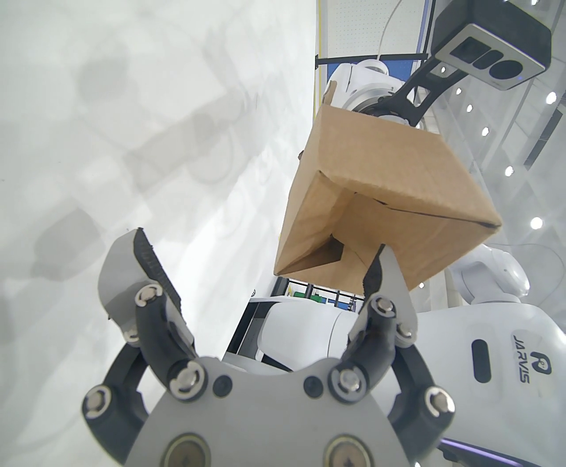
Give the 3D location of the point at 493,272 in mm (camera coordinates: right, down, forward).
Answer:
(490, 78, 433)

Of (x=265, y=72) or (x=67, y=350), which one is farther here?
(x=265, y=72)

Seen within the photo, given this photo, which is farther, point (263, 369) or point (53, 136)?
point (263, 369)

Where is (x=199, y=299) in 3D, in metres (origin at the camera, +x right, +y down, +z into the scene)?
(-0.084, 0.074, 0.249)

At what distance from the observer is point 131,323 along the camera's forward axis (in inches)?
3.00

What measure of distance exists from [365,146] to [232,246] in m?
0.237

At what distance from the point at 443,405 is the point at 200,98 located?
247 mm

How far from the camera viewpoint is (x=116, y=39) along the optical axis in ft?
0.365

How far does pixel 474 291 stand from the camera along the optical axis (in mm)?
461

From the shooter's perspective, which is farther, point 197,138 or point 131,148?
point 197,138

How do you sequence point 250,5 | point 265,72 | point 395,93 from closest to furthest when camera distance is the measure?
1. point 395,93
2. point 250,5
3. point 265,72

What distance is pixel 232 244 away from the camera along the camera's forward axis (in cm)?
30.2

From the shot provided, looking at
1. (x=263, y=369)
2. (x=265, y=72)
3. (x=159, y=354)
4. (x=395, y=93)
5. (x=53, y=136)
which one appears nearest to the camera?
(x=159, y=354)

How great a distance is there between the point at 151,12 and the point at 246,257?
0.983 ft

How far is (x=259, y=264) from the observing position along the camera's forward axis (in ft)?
1.413

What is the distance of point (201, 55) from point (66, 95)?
0.124 m

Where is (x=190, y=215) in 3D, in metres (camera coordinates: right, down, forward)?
(-0.078, -0.021, 0.207)

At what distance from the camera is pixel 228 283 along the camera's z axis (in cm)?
31.6

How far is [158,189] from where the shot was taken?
0.542ft

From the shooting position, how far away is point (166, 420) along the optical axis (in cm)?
4.9

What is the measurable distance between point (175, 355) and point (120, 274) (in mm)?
38

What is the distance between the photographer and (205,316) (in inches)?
10.66

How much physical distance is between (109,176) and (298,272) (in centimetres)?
13.5
